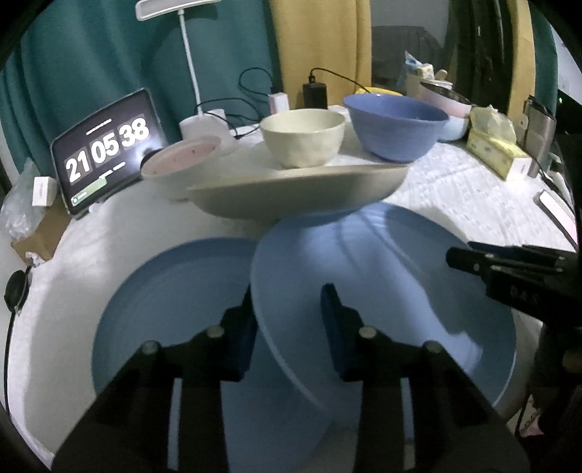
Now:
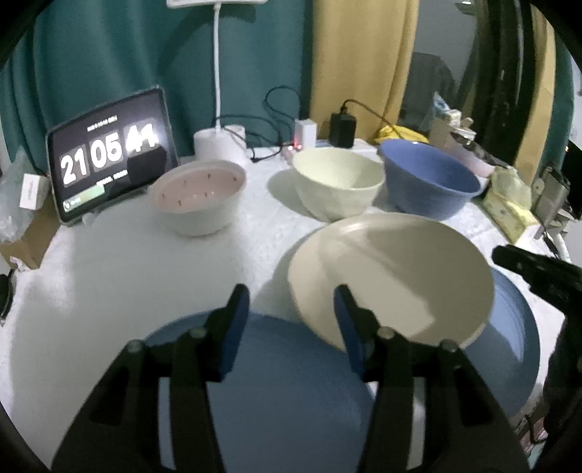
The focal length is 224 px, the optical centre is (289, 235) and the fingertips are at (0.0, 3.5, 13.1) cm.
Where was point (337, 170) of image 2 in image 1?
[300, 122]
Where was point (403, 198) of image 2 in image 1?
[373, 141]
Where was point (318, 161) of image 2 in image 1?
[283, 119]
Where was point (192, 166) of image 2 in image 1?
[178, 145]
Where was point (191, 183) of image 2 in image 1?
[179, 160]
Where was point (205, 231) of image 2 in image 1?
[191, 192]
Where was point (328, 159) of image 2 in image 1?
[293, 116]
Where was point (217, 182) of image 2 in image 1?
[200, 154]
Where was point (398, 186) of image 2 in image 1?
[365, 131]
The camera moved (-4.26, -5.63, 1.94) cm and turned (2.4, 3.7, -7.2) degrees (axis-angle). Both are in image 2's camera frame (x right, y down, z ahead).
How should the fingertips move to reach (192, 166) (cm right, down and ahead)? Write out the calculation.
Same point in image 1: (178, 145)
Lens distortion: too large to triangulate
Estimated depth ~ 28.0 cm
Right of the camera ~ -13.5 cm
Down from the camera ~ -9.6 cm
Offset = (right, down, depth) - fingertips = (-13.5, -9.6, 28.0) - (0.0, 3.5, 13.1) = (-13.5, -13.1, 14.9) cm
Between the fingers? no
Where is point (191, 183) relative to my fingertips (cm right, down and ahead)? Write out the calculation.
Same point in image 1: (179, 160)
Lens distortion: too large to triangulate
Estimated depth ~ 28.6 cm
Right of the camera ~ -13.7 cm
Down from the camera ~ -7.2 cm
Offset = (right, down, depth) - fingertips = (-13.7, -7.2, 28.6) - (0.0, 3.5, 13.1) = (-13.7, -10.7, 15.5) cm
Between the fingers? no
